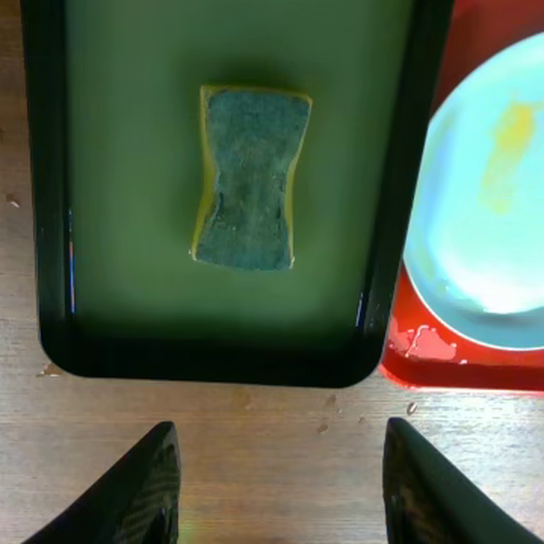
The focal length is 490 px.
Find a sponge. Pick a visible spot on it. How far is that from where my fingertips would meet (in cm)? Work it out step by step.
Where the fingertips would meet: pixel (280, 446), depth ~ 9.5 cm
Sponge: pixel (251, 118), depth ~ 24.0 cm
Ahead = object depth - fingertip depth = 24.0 - 9.5 = 14.5 cm
Right of the fingertips ~ -1.5 cm
Down from the fingertips ~ -10.9 cm
Distance = sqrt(ahead**2 + right**2 + down**2) = sqrt(14.5**2 + (-1.5)**2 + (-10.9)**2) = 18.2 cm
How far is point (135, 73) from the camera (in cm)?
25.0
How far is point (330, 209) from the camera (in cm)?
28.4
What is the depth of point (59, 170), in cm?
25.2
